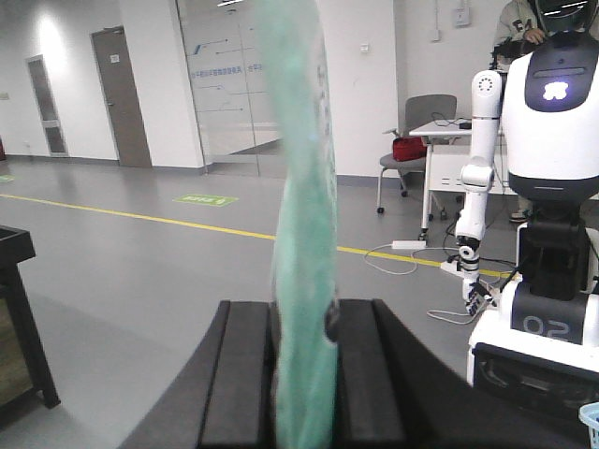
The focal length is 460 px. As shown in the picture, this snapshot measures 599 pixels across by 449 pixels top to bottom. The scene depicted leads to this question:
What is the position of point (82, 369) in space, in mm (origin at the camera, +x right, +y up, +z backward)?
(-1008, -747, -2163)

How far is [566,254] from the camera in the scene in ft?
5.022

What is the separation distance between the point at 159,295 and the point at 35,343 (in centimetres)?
99.5

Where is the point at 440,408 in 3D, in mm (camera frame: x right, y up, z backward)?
(21, -30, -70)

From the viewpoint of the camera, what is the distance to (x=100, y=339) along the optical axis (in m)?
2.405

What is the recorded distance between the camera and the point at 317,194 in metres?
0.080

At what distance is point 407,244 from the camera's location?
10.131 feet

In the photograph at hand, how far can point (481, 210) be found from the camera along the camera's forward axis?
61.55 inches

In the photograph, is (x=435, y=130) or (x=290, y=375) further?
(x=435, y=130)

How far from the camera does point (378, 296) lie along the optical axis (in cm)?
247.6

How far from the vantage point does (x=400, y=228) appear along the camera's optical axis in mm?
3431

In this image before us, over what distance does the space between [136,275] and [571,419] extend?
8.637 feet

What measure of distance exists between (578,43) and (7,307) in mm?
2111

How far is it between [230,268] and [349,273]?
821 mm

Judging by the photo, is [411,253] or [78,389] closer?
[78,389]

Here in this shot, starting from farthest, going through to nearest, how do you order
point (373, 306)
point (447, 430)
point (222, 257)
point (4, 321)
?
point (222, 257)
point (4, 321)
point (373, 306)
point (447, 430)

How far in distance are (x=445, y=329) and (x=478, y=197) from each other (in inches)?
31.66

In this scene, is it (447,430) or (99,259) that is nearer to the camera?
(447,430)

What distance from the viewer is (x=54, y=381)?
2.090 metres

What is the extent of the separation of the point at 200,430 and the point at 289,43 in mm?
62

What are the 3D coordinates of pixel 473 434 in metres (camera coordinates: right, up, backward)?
(0.024, -0.032, -0.065)

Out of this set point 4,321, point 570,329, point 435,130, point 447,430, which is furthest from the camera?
point 435,130

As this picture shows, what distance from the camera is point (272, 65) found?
7.7 cm
